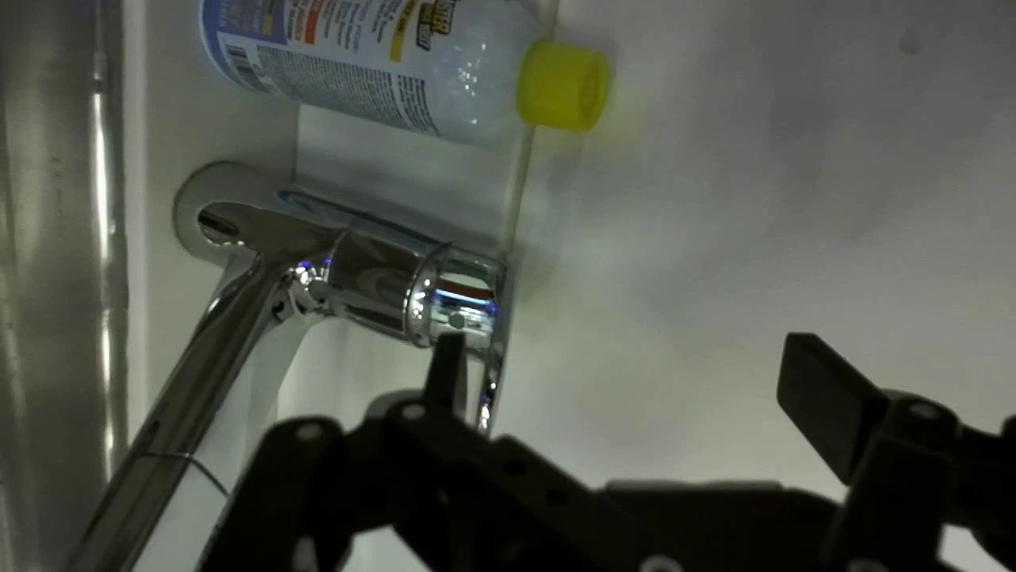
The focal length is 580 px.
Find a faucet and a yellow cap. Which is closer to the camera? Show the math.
Faucet: pixel (319, 260), depth ≈ 27.0 cm
Yellow cap: pixel (566, 72), depth ≈ 23.2 cm
Comparison: 23.2 < 27.0
Answer: yellow cap
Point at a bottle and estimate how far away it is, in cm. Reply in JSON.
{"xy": [442, 68], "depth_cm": 23.4}
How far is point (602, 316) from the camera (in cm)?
31.8
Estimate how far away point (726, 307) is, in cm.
28.9
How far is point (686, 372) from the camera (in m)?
0.305
